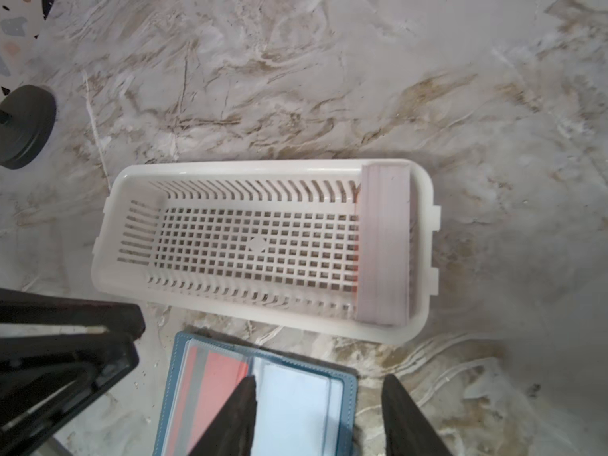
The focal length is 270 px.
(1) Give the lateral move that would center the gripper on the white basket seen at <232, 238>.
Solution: 7.5 cm left
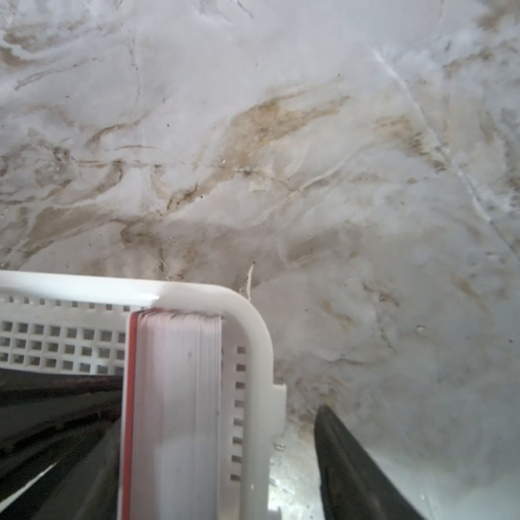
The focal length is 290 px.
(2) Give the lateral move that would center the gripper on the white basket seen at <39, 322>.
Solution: 7.7 cm left
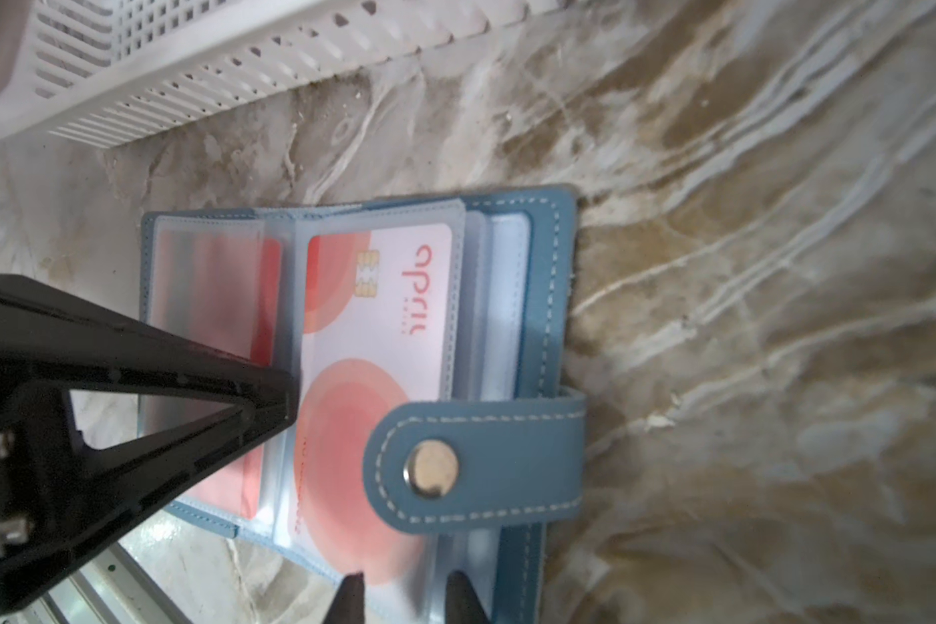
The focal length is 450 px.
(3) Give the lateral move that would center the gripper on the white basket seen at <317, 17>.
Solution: 1.6 cm left
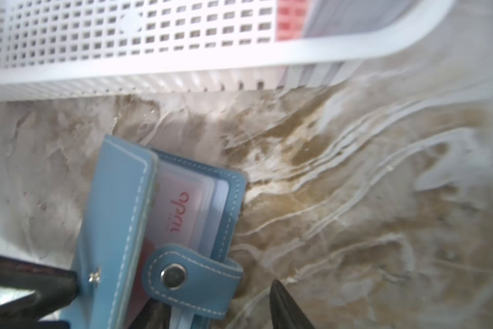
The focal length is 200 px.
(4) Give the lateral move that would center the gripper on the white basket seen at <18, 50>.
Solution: 14.8 cm left
